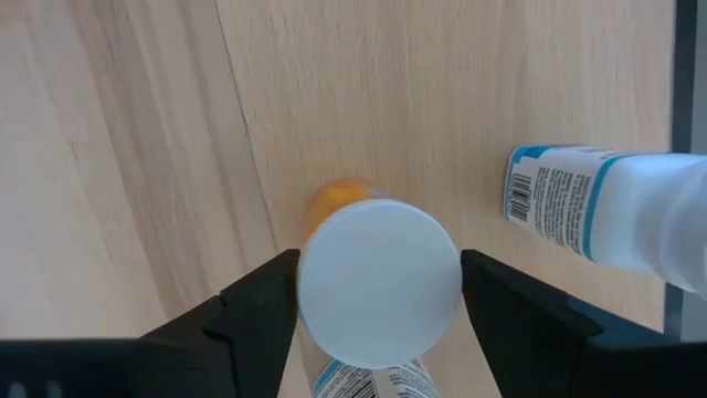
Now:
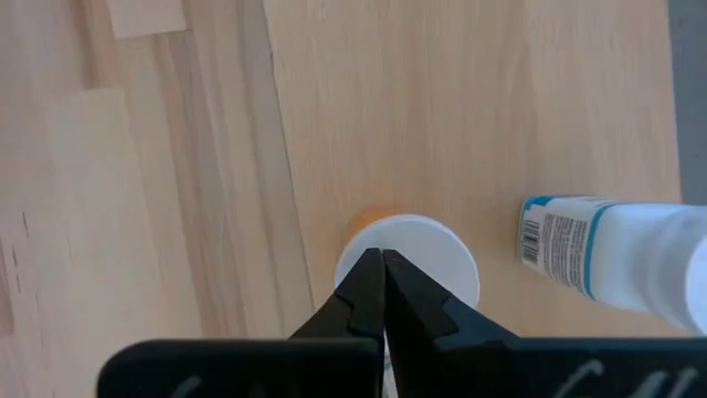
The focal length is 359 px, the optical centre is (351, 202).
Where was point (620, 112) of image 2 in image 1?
[617, 49]
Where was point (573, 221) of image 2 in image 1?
[573, 176]
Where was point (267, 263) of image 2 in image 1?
[231, 230]
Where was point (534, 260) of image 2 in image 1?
[523, 217]
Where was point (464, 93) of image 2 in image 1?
[448, 28]
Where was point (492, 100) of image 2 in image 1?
[479, 36]
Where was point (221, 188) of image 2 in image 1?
[169, 148]
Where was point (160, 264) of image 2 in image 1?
[106, 238]
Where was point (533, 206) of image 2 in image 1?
[523, 158]
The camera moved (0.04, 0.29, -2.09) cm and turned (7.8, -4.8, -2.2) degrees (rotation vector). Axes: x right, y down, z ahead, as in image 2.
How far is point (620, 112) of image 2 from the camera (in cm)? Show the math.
Match in image 1: (617, 49)
Lens distortion: small
Corrected for the turn = (617, 49) rotated by (-7.8, 4.8, 2.2) degrees = (658, 107)
Shift in x = 658 − 620 = 38 px
Pixels from centre = 658 − 351 = 307 px
Depth = (focal length × move right − pixels from centre × move ahead) / shift = (359 × 0.04 − 307 × (-2.09)) / 38 = (14.36 − (-641.63)) / 38 = 655.99 / 38 = 17.3 cm
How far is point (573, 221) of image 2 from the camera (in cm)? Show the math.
Match in image 1: (573, 176)
Lens distortion: small
Corrected for the turn = (573, 176) rotated by (-7.8, 4.8, 2.2) degrees = (617, 235)
Shift in x = 617 − 573 = 44 px
Pixels from centre = 617 − 351 = 266 px
Depth = (focal length × move right − pixels from centre × move ahead) / shift = (359 × 0.04 − 266 × (-2.09)) / 44 = (14.36 − (-555.94)) / 44 = 570.3 / 44 = 13.0 cm
